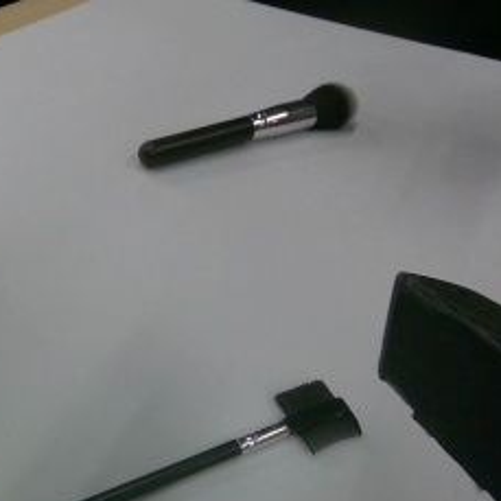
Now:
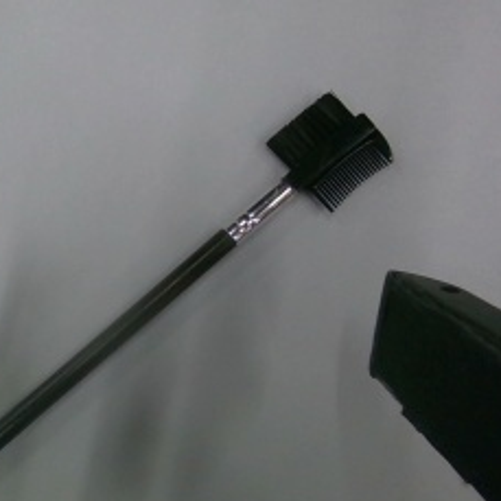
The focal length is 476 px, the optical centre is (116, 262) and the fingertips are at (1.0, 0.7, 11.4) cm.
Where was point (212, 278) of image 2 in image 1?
[218, 473]
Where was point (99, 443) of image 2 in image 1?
out of view
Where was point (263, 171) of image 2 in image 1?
[269, 412]
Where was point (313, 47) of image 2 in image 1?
[312, 351]
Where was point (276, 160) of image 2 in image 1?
[279, 408]
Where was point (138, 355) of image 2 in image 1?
out of view
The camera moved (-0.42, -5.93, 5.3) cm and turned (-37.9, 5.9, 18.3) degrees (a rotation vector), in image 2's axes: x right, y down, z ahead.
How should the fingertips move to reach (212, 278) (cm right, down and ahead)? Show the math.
Same point in image 1: (218, 473)
Lens distortion: small
With the camera's turn undone = (218, 473) rotated by (37.9, -5.9, -18.3) degrees = (171, 115)
Shift in y = 115 - 278 = -163 px
Pixels from centre = 115 - 262 = -147 px
Depth = (focal length × move down - pixels from centre × move ahead) / shift = (476 × (-5.93) - (-147) × 5.3) / (-163) = (-2822.68 - (-779.1)) / (-163) = -2043.58 / (-163) = 12.5 cm
Right of the camera = (x - centre x) × depth / focal length = (212 - 116) × 12.5 / 476 = 2.5 cm
Down from the camera = (y - centre y) × depth / focal length = (278 - 262) × 12.5 / 476 = 0.4 cm
Offset = (right, down, depth) - fingertips = (2.5, 0.4, 12.5) - (1.0, 0.7, 11.4) = (1.5, -0.3, 1.1) cm
Would the fingertips close on that exact spot? maybe
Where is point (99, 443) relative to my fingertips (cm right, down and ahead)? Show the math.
Same point in image 1: out of view, so can't triangulate
Depth ≈ 12.2 cm
Right of the camera = (x - centre x) × depth / focal length = (99 - 116) × 12.2 / 476 = -0.4 cm
Down from the camera = (y - centre y) × depth / focal length = (443 - 262) × 12.2 / 476 = 4.6 cm
Offset = (right, down, depth) - fingertips = (-0.4, 4.6, 12.2) - (1.0, 0.7, 11.4) = (-1.4, 3.9, 0.8) cm
Would the fingertips close on that exact spot? no
